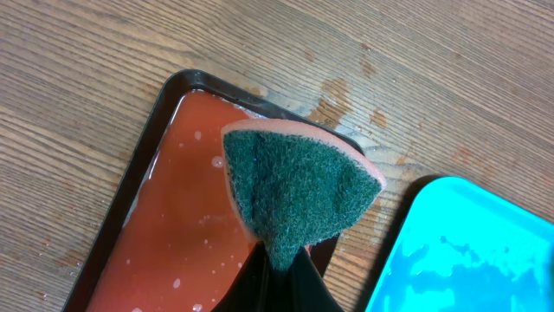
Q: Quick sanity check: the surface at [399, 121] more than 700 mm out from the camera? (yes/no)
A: No
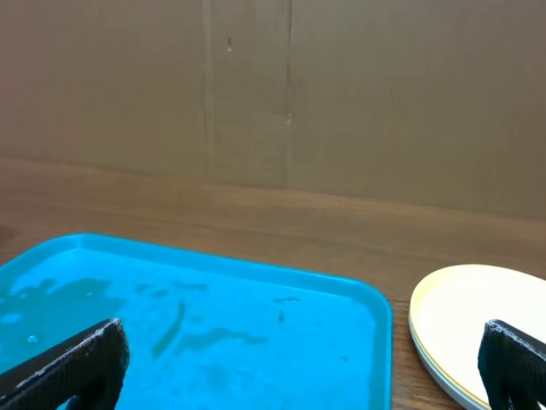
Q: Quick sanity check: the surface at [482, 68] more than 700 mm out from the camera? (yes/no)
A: No
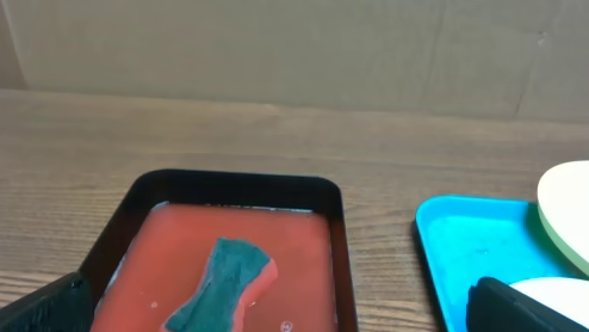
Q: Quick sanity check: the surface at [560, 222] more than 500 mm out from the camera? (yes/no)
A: No
